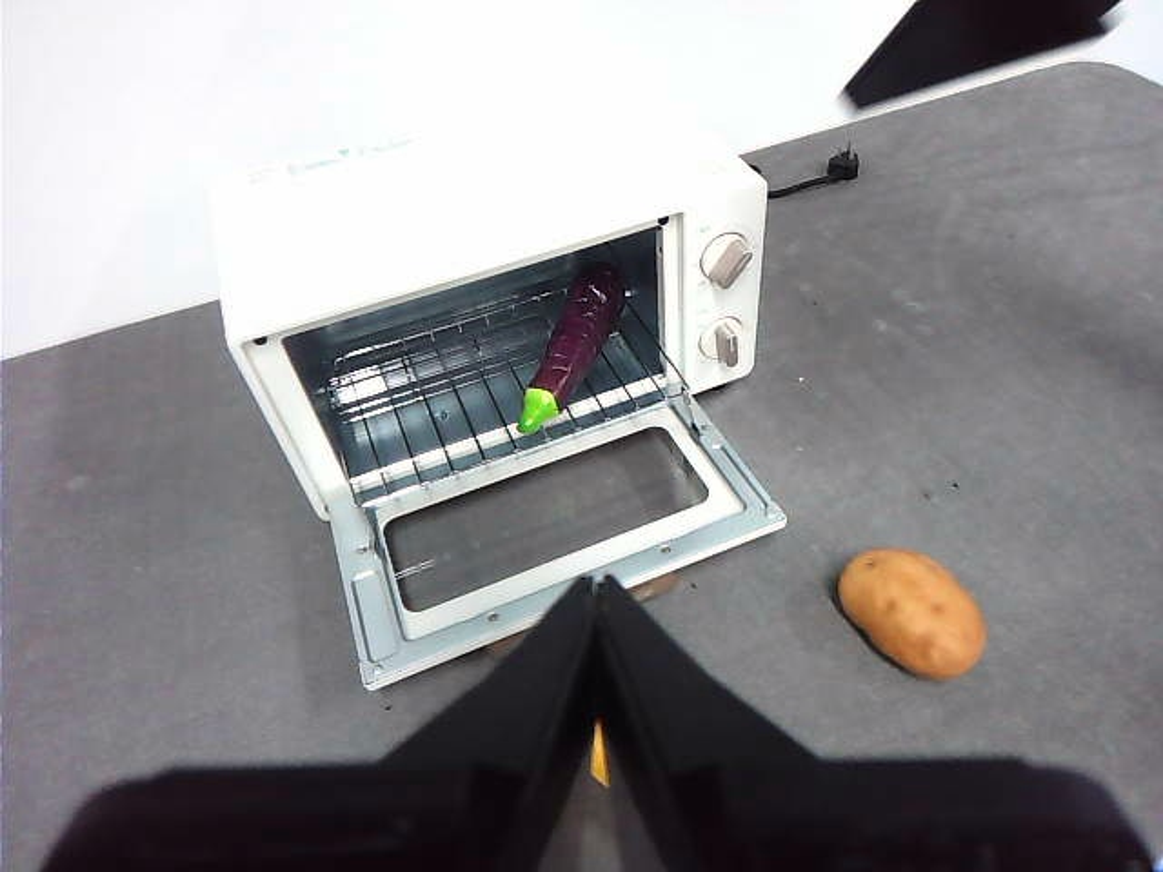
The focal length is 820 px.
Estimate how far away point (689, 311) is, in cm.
60.4
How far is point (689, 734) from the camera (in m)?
0.082
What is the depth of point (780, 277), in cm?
80.8
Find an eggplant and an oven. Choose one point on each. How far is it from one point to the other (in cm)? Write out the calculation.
Eggplant: pixel (573, 335), depth ≈ 61.1 cm
Oven: pixel (475, 191), depth ≈ 57.1 cm
Offset across the image ≈ 11.5 cm
Depth offset = 61.1 - 57.1 = 4.0 cm
Straight-line distance = √(offset across the image² + depth offset²) = √(11.5² + 4.0²) = 12.2 cm
